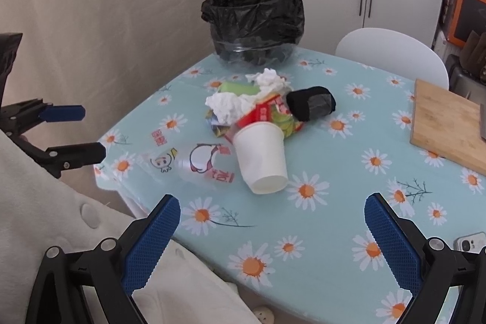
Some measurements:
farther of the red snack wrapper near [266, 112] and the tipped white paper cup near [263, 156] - the red snack wrapper
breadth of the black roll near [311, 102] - 0.062 meters
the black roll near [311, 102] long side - 0.087 meters
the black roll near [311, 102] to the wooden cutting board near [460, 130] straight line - 0.345 meters
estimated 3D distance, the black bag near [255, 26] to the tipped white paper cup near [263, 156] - 0.299 meters
